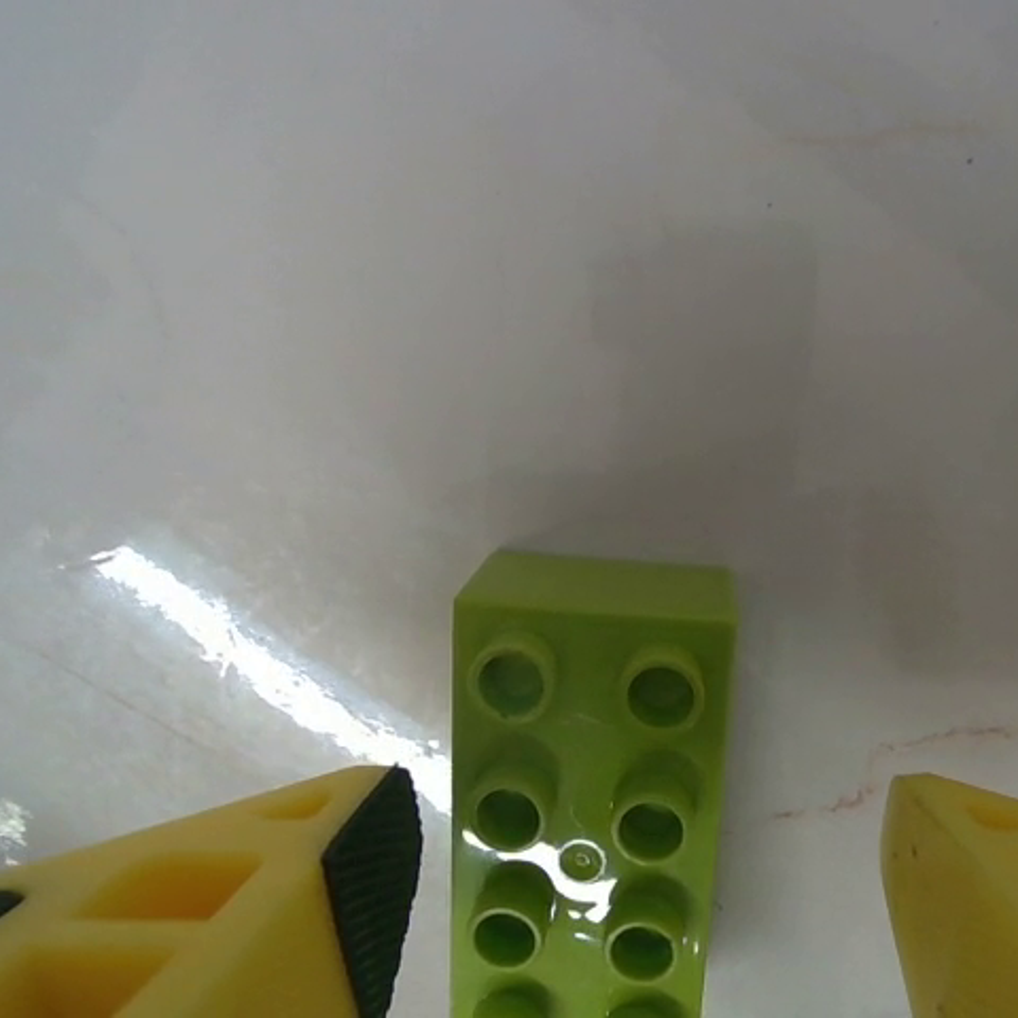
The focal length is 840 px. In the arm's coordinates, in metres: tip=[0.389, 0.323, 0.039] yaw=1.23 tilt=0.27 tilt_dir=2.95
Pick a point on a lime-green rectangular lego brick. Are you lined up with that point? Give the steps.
Lime-green rectangular lego brick: at (567, 584)
Spot straight below the gripper: (648, 807)
Offset right in the image ≈ -0.010 m
Offset up in the image ≈ 0.023 m
Image right, in the arm's axes = (cos(yaw), sin(yaw)) = (cos(1.23), sin(1.23)) = (0.334, 0.942)
Image up, in the arm's axes = (-sin(yaw), cos(yaw)) = (-0.942, 0.334)
Move = offset right · image right + offset up · image up = -0.010 · (0.334, 0.942) + 0.023 · (-0.942, 0.334) = (-0.025, -0.002) m
Goal = tip + move = (0.389, 0.323) + (-0.025, -0.002) = (0.364, 0.321) m
Length of the move = √((-0.025)² + (-0.002)²) = 0.025 m
Lined up (within 0.02 m)? 0.025 ≥ 0.02, so no
